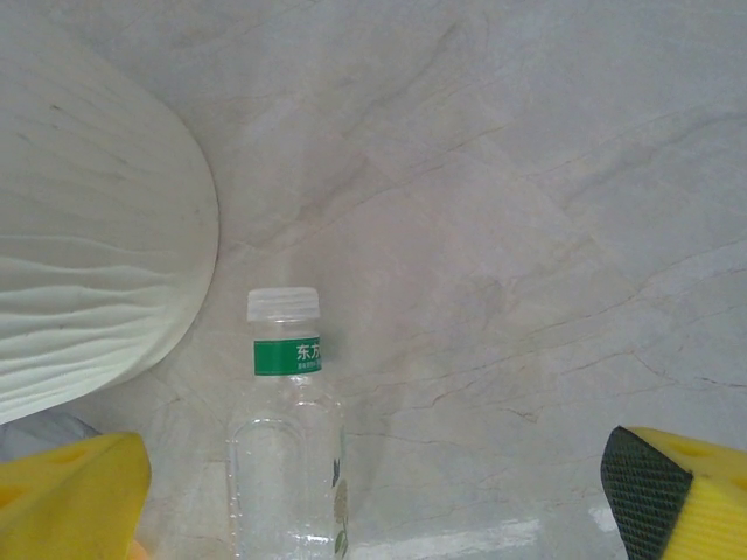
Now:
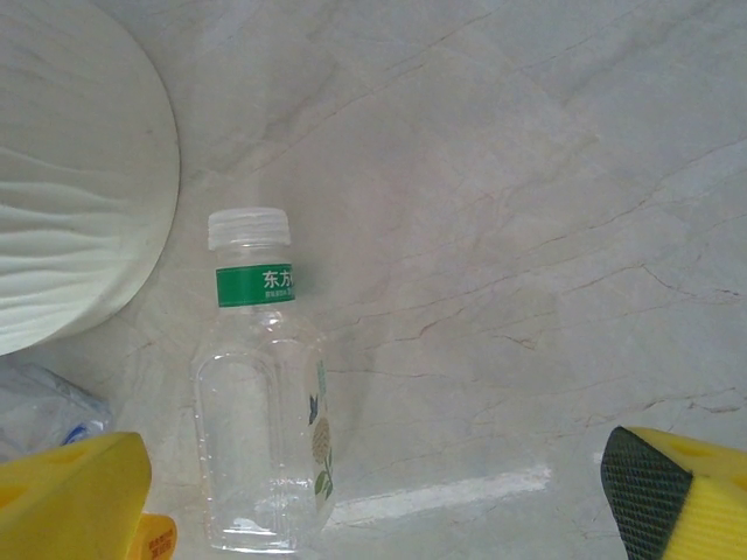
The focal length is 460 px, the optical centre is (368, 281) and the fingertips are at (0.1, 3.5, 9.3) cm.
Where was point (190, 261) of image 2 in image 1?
[223, 325]
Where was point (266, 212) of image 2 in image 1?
[301, 291]
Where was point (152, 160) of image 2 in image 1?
[197, 236]
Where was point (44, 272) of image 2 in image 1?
[104, 340]
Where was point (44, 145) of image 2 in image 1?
[120, 234]
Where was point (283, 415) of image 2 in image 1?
[310, 477]
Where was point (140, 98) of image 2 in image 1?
[193, 184]
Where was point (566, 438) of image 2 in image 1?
[564, 506]
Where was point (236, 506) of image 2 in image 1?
out of view
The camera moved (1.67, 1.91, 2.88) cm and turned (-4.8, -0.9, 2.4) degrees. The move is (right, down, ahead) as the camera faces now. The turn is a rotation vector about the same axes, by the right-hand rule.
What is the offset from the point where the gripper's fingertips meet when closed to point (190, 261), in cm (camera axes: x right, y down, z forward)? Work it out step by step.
Same point in image 1: (223, 325)
Lens distortion: small
Without the rotation = (223, 325) rotated by (4.8, 0.9, -2.4) degrees = (233, 292)
Disparity in x = 233 − 190 = 43 px
Pixels from centre = 233 − 368 = -135 px
Depth = (focal length × move right − pixels from centre × move ahead) ÷ disparity = (460 × 1.67 − (-135) × 2.88) ÷ 43 = (768.2 − (-388.8)) ÷ 43 = 1157 ÷ 43 = 26.9 cm
Right of the camera = (x − centre x) × depth ÷ focal length = (190 − 368) × 26.9 ÷ 460 = -10.4 cm
Down from the camera = (y − centre y) × depth ÷ focal length = (261 − 281) × 26.9 ÷ 460 = -1.2 cm
From the fingertips = (right, down, depth) − fingertips = (-10.4, -1.2, 26.9) − (0.1, 3.5, 9.3) = (-10.5, -4.7, 17.6) cm
Would the fingertips close on that exact spot? no
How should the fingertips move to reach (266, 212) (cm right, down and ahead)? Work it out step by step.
Same point in image 1: (301, 291)
Lens distortion: small
Without the rotation = (301, 291) rotated by (4.8, 0.9, -2.4) degrees = (308, 255)
Disparity in y = 255 − 212 = 43 px
Pixels from centre = 255 − 281 = -26 px
Depth = (focal length × move down − pixels from centre × move ahead) ÷ disparity = (460 × 1.91 − (-26) × 2.88) ÷ 43 = (878.6 − (-74.88)) ÷ 43 = 953.48 ÷ 43 = 22.2 cm
Right of the camera = (x − centre x) × depth ÷ focal length = (266 − 368) × 22.2 ÷ 460 = -4.9 cm
Down from the camera = (y − centre y) × depth ÷ focal length = (212 − 281) × 22.2 ÷ 460 = -3.3 cm
From the fingertips = (right, down, depth) − fingertips = (-4.9, -3.3, 22.2) − (0.1, 3.5, 9.3) = (-5.0, -6.8, 12.9) cm
Would the fingertips close on that exact spot? no
